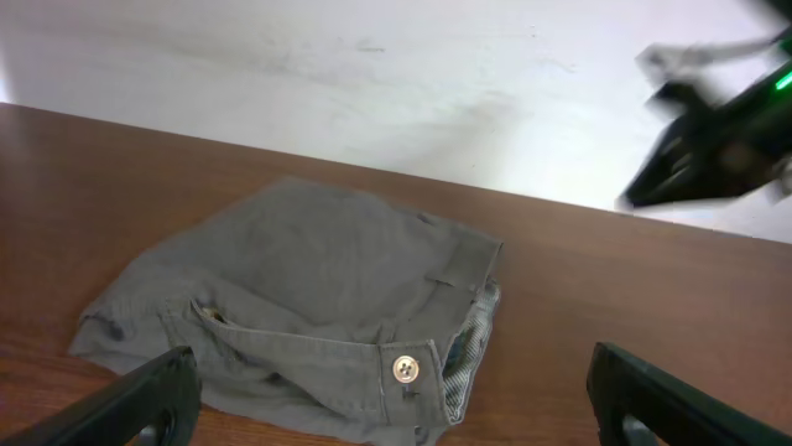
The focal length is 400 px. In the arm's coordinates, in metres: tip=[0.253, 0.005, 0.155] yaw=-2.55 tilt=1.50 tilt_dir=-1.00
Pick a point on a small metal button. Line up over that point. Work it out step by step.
Small metal button: pixel (405, 366)
Going straight down, the gripper lands: below the picture
Error right in the picture: about 0.026 m
Error up in the picture: about 0.097 m
Picture right, in the arm's axes = (cos(yaw), sin(yaw)) = (cos(-2.55), sin(-2.55)) = (-0.830, -0.558)
Picture up, in the arm's axes = (-sin(yaw), cos(yaw)) = (0.558, -0.830)
Move = error right * picture right + error up * picture up = 0.026 * (-0.830, -0.558) + 0.097 * (0.558, -0.830) = (0.033, -0.095) m
Goal = tip + move = (0.253, 0.005) + (0.033, -0.095) = (0.286, -0.090) m
Length of the move = sqrt(0.033^2 + (-0.095)^2) = 0.101 m
Lined up to begin with (within 0.02 m)? 0.101 >= 0.02, so no
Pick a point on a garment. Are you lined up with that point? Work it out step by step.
Garment: pixel (276, 286)
Going straight down, the gripper lands: below the picture
Error right in the picture: about -0.071 m
Error up in the picture: about 0.191 m
Picture right, in the arm's axes = (cos(yaw), sin(yaw)) = (cos(-2.55), sin(-2.55)) = (-0.830, -0.558)
Picture up, in the arm's axes = (-sin(yaw), cos(yaw)) = (0.558, -0.830)
Move = error right * picture right + error up * picture up = -0.071 * (-0.830, -0.558) + 0.191 * (0.558, -0.830) = (0.166, -0.119) m
Goal = tip + move = (0.253, 0.005) + (0.166, -0.119) = (0.419, -0.114) m
Length of the move = sqrt(0.166^2 + (-0.119)^2) = 0.204 m
Lined up (within 0.02 m)? 0.204 >= 0.02, so no
